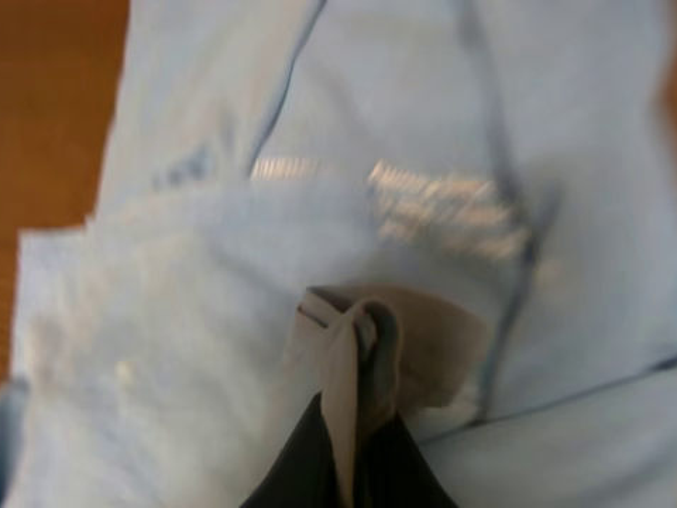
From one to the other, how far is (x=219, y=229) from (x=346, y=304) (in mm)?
60

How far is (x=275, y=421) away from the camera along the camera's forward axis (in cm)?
14.8

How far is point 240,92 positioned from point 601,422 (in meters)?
0.167

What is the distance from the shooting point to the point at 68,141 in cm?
25.1

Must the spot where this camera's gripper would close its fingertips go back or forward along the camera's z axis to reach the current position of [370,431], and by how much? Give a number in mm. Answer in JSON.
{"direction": "back", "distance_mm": 18}

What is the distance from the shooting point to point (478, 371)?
13.5cm

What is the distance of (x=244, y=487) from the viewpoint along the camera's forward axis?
0.483ft

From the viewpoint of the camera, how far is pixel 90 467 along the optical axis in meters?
0.172

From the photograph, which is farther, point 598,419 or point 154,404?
point 154,404

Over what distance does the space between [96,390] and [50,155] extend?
0.144 m

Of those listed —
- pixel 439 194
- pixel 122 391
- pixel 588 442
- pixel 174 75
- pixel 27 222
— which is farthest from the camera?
pixel 27 222

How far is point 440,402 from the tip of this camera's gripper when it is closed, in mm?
50

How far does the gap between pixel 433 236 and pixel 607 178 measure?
0.055 m

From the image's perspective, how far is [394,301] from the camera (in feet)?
0.469

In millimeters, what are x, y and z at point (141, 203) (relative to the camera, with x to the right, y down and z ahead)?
(-85, -22, 199)

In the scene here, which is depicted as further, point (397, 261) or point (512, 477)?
point (397, 261)

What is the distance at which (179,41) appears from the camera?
0.694ft

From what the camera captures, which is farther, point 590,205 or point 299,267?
point 299,267

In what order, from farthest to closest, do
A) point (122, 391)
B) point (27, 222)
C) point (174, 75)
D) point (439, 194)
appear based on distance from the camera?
point (27, 222) > point (174, 75) > point (122, 391) > point (439, 194)

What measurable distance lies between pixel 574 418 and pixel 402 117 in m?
0.106

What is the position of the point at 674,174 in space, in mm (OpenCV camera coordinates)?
(105, -25, 139)

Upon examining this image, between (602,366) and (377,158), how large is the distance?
9.3cm

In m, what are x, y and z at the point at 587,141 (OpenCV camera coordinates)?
(0.076, -0.034, 0.137)

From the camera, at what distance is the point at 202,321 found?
16.8 centimetres

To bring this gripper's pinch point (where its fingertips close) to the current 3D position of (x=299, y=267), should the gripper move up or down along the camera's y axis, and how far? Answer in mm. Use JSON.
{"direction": "up", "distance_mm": 29}

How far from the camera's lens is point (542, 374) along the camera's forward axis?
0.130m

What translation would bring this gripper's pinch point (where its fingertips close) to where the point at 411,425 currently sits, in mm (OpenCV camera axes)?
(20, 17, 40)
